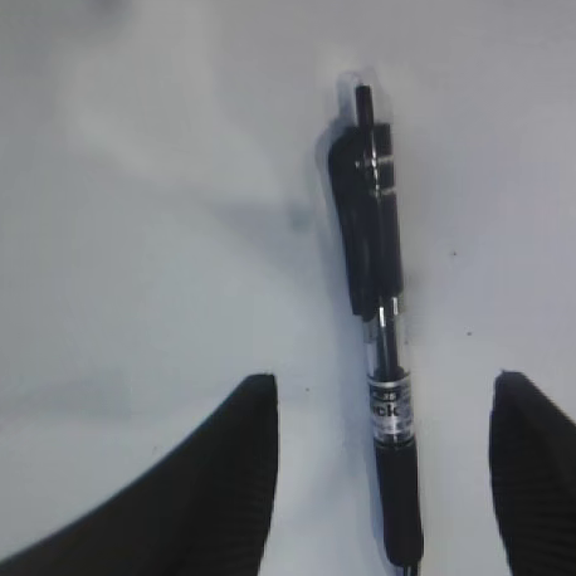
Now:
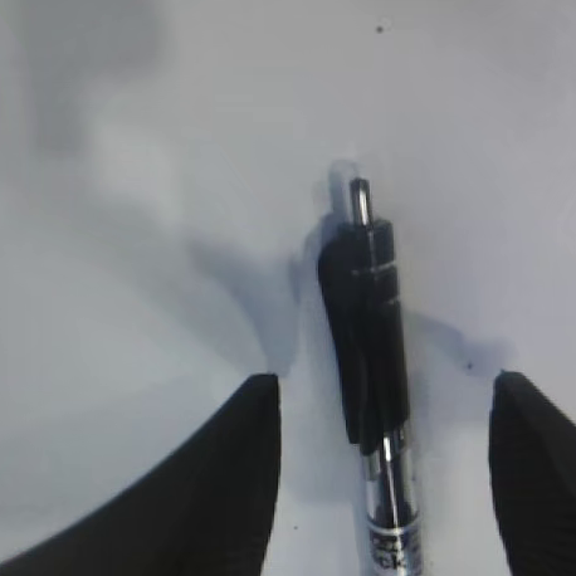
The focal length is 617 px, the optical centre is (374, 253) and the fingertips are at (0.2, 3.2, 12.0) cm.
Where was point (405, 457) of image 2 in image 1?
[398, 325]
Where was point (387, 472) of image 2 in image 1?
[383, 335]
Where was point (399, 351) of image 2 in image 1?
[395, 233]
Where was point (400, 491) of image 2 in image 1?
[394, 351]
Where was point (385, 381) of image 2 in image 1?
[383, 258]
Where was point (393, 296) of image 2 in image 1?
[390, 186]
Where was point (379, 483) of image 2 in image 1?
[376, 345]
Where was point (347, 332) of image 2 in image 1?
[352, 217]
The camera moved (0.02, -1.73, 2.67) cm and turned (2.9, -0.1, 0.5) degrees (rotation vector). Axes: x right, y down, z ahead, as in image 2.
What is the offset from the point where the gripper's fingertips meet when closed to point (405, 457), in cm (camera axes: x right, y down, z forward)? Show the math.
Same point in image 1: (398, 325)
Lens distortion: small
With the camera's turn undone = (398, 325) rotated by (-2.9, 0.1, -0.5) degrees = (400, 357)
Parallax in y = 357 - 457 = -100 px
Pixels from centre = 357 - 253 = 104 px
Depth = (focal length * move down - pixels from centre * move ahead) / parallax = (617 * (-1.73) - 104 * 2.67) / (-100) = (-1067.41 - 277.68) / (-100) = -1345.09 / (-100) = 13.5 cm
Right of the camera = (x - centre x) * depth / focal length = (405 - 374) * 13.5 / 617 = 0.7 cm
Down from the camera = (y - centre y) * depth / focal length = (457 - 253) * 13.5 / 617 = 4.5 cm
From the fingertips = (right, down, depth) - fingertips = (0.7, 4.5, 13.5) - (0.2, 3.2, 12.0) = (0.5, 1.3, 1.5) cm
Between the fingers? maybe
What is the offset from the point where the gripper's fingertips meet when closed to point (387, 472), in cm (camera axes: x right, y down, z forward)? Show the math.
Same point in image 1: (383, 335)
Lens distortion: small
With the camera's turn undone = (383, 335) rotated by (-2.9, 0.1, -0.5) degrees = (385, 367)
Parallax in y = 367 - 472 = -105 px
Pixels from centre = 367 - 253 = 114 px
Depth = (focal length * move down - pixels from centre * move ahead) / parallax = (617 * (-1.73) - 114 * 2.67) / (-105) = (-1067.41 - 304.38) / (-105) = -1371.79 / (-105) = 13.1 cm
Right of the camera = (x - centre x) * depth / focal length = (387 - 374) * 13.1 / 617 = 0.3 cm
Down from the camera = (y - centre y) * depth / focal length = (472 - 253) * 13.1 / 617 = 4.6 cm
From the fingertips = (right, down, depth) - fingertips = (0.3, 4.6, 13.1) - (0.2, 3.2, 12.0) = (0.1, 1.4, 1.1) cm
Between the fingers? maybe
